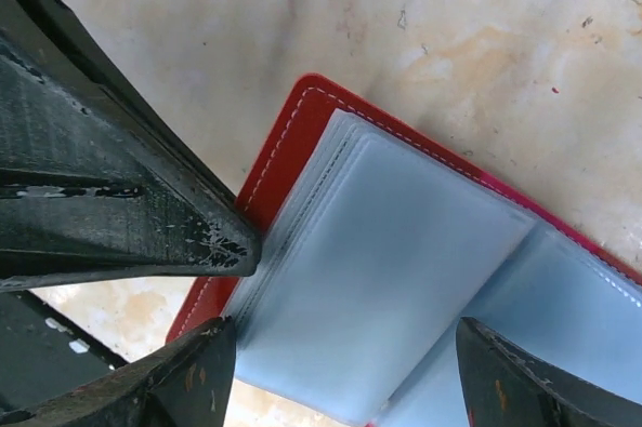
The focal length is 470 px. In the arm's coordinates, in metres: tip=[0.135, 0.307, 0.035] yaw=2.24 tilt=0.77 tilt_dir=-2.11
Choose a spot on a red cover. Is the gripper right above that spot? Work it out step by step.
Red cover: at (318, 96)
Spot straight below the gripper: (342, 327)
Gap right in the image ≈ -0.002 m
Gap up in the image ≈ 0.068 m
Image right, in the arm's axes = (cos(yaw), sin(yaw)) = (cos(2.24), sin(2.24)) = (-0.620, 0.784)
Image up, in the arm's axes = (-sin(yaw), cos(yaw)) = (-0.784, -0.620)
Move = gap right × image right + gap up × image up = -0.002 × (-0.620, 0.784) + 0.068 × (-0.784, -0.620) = (-0.052, -0.044) m
New position = tip + move = (0.135, 0.307) + (-0.052, -0.044) = (0.083, 0.263) m
Length of the move = √((-0.052)² + (-0.044)²) = 0.068 m
Lined up (within 0.02 m)? 0.068 ≥ 0.02, so no
